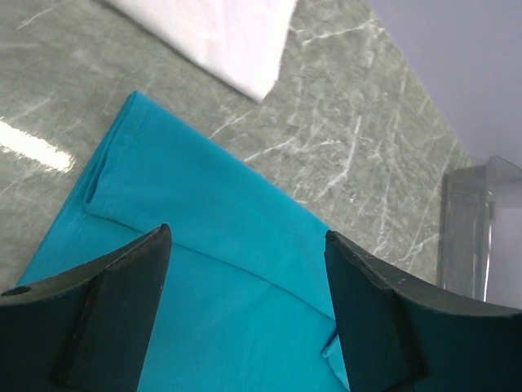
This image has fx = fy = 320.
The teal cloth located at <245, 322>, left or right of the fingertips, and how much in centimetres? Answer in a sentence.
The left/right gap between the gripper fingers and the teal cloth located at <245, 322> measures 1.0 cm left.
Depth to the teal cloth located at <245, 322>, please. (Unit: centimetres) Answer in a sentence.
In camera coordinates, the teal cloth located at <245, 322> has a depth of 35.3 cm.
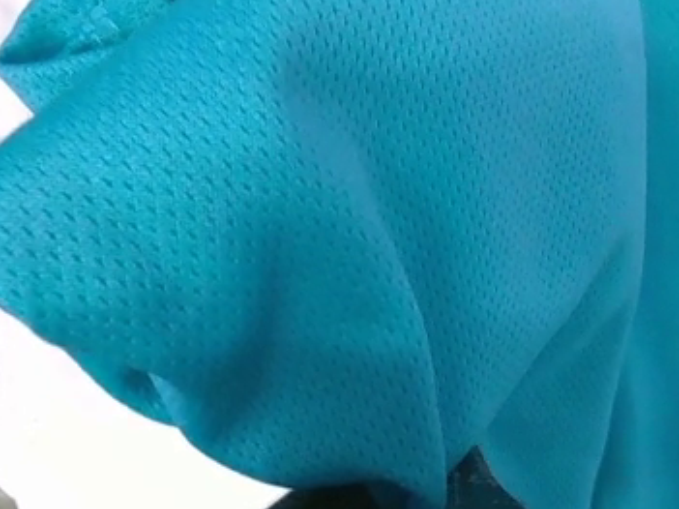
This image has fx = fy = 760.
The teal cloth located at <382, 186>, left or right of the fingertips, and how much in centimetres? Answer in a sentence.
The left/right gap between the gripper fingers and the teal cloth located at <382, 186> measures 0.3 cm left.
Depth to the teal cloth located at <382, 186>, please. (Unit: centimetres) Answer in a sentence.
In camera coordinates, the teal cloth located at <382, 186> has a depth of 9.6 cm.
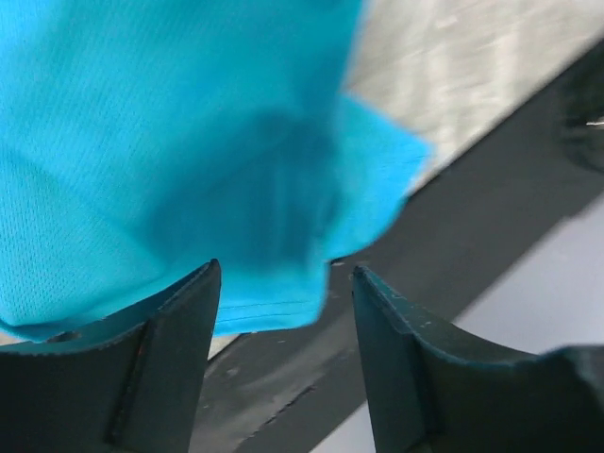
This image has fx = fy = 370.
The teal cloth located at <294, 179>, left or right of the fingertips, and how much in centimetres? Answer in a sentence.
The left/right gap between the gripper fingers and the teal cloth located at <294, 179> measures 0.2 cm right.
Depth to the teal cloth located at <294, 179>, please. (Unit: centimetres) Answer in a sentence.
In camera coordinates, the teal cloth located at <294, 179> has a depth of 18.8 cm.
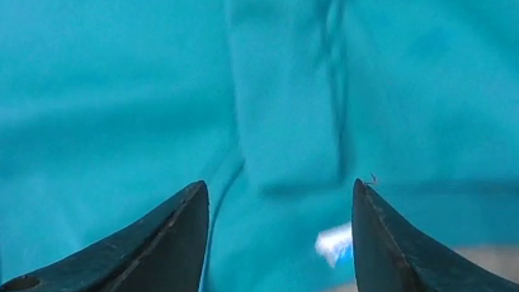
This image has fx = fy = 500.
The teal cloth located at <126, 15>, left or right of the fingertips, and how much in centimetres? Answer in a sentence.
The left/right gap between the gripper fingers and the teal cloth located at <126, 15> measures 8.3 cm left.
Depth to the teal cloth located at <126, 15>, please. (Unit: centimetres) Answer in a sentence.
In camera coordinates, the teal cloth located at <126, 15> has a depth of 25.6 cm.
